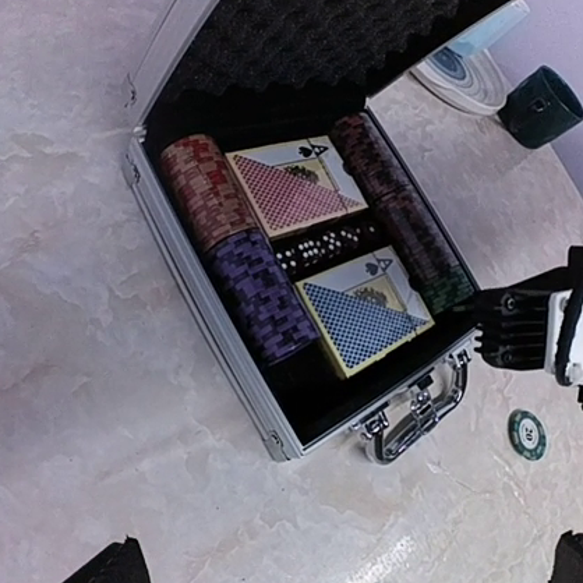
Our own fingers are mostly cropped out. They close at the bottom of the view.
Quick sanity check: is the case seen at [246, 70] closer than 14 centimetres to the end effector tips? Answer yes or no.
No
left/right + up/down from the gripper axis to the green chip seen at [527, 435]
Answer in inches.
Right by 6.2 inches, then down by 6.5 inches
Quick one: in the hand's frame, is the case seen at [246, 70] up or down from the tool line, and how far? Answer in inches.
Up by 4.3 inches
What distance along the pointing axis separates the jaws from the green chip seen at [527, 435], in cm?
24.6 centimetres
